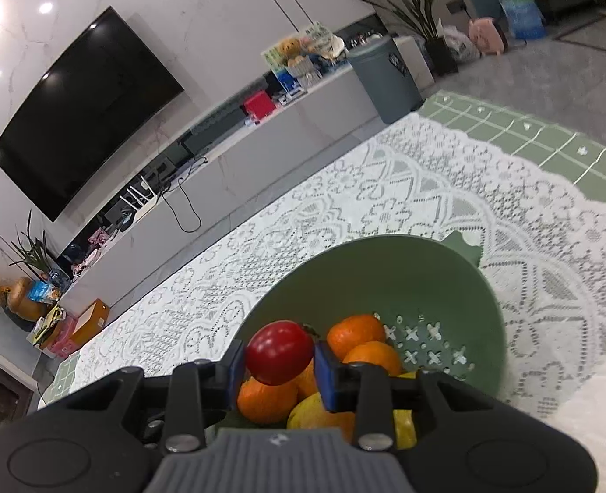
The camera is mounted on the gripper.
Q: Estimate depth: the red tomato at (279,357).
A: roughly 13 centimeters
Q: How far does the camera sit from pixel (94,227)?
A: roughly 195 centimeters
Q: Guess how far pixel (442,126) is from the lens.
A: roughly 46 centimeters
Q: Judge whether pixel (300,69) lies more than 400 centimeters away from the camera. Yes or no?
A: no
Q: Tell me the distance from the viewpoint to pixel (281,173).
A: roughly 173 centimeters
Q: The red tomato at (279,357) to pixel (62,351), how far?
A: roughly 251 centimeters
